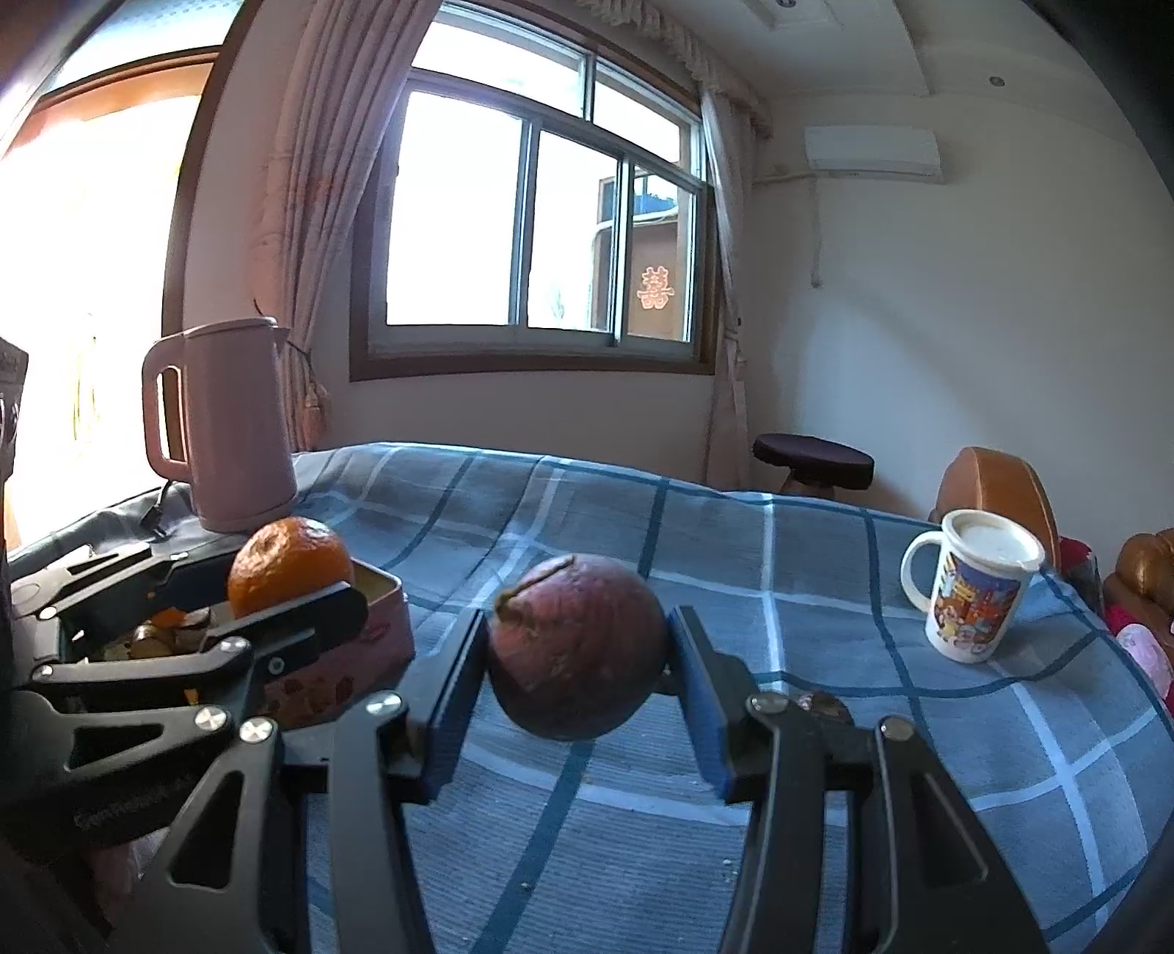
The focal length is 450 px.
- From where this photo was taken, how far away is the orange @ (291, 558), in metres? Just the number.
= 0.117
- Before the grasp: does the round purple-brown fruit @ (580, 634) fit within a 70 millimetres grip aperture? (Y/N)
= Y
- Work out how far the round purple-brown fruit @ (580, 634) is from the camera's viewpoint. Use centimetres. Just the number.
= 9.5
